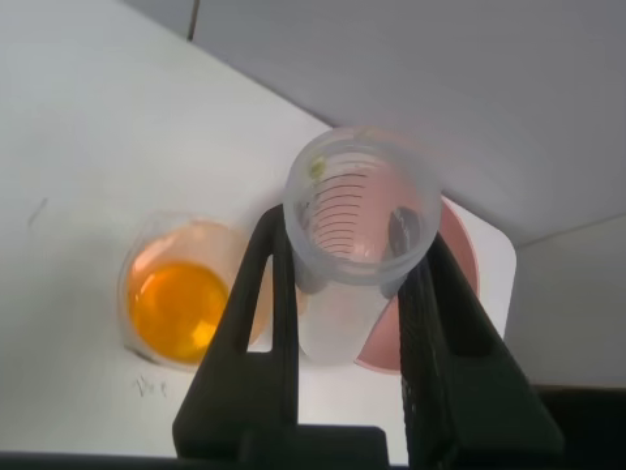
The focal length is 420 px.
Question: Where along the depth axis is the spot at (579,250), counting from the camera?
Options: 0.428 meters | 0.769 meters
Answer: 0.428 meters

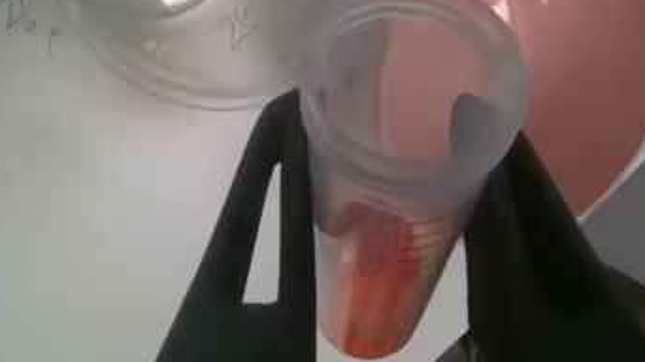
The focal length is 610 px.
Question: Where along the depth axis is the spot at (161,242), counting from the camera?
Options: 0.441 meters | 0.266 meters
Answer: 0.266 meters

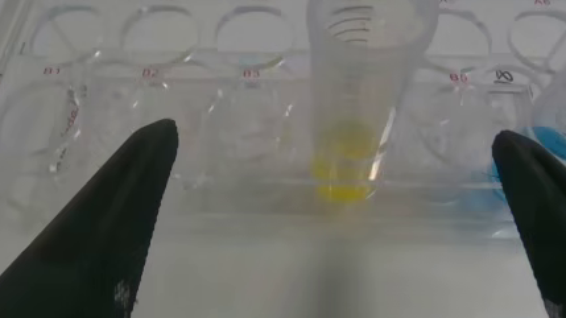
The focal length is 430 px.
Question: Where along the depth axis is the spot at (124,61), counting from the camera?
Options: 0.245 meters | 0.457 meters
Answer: 0.245 meters

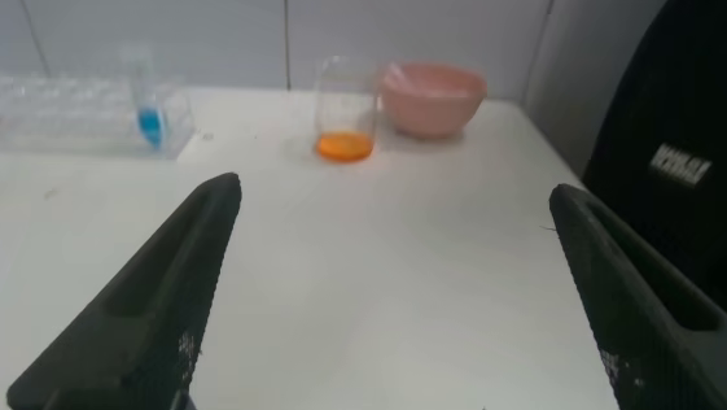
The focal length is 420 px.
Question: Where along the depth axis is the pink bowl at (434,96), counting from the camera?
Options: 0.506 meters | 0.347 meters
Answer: 0.506 meters

